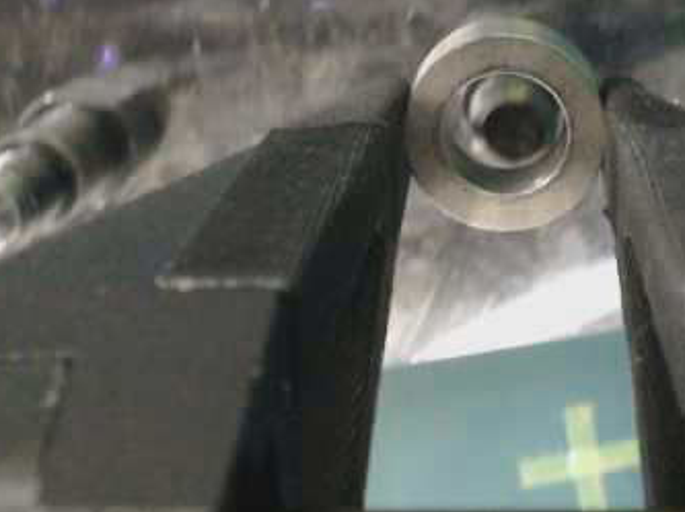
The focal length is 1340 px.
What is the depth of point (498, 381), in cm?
26.5
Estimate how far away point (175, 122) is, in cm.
22.9
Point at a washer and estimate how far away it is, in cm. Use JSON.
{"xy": [494, 194], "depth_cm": 16.6}
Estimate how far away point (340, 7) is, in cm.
22.8
